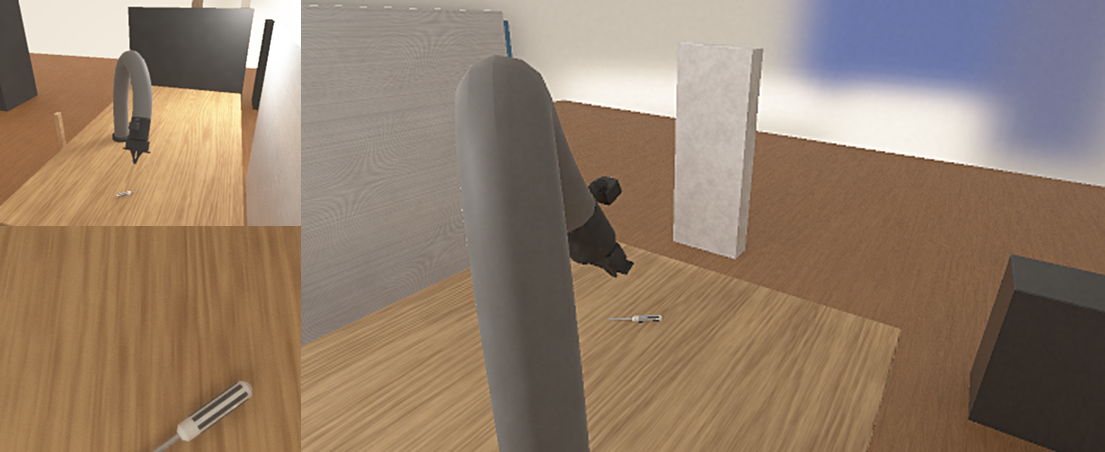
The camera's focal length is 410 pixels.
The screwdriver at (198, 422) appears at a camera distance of 21.9 centimetres.
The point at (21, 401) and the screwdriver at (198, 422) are 10.3 centimetres apart.
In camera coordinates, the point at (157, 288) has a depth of 26.6 centimetres.
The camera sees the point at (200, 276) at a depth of 26.8 centimetres.
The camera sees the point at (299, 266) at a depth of 26.8 centimetres.
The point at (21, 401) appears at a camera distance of 24.0 centimetres.
